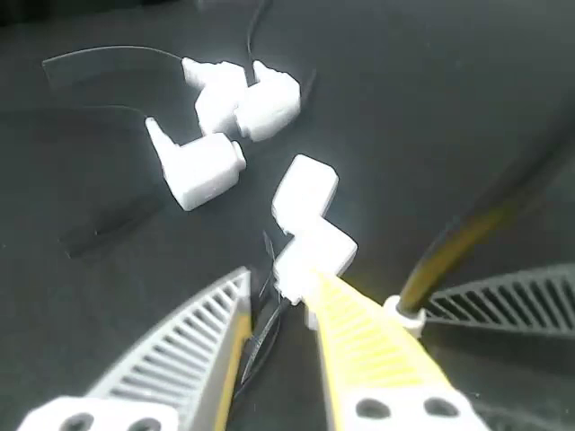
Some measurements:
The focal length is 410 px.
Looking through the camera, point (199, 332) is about 4 in away.
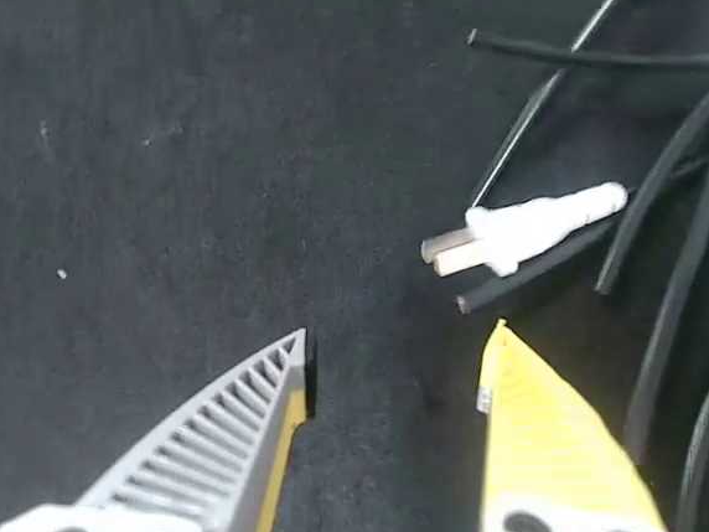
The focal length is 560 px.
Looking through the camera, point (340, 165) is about 7 in away.
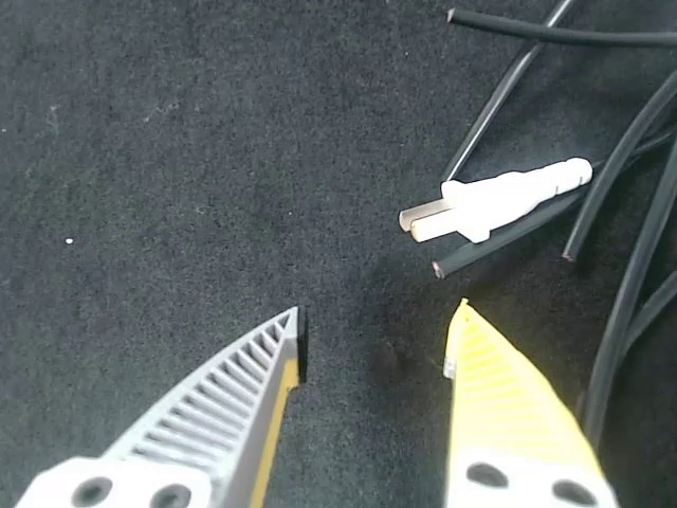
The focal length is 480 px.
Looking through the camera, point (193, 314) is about 6 in away.
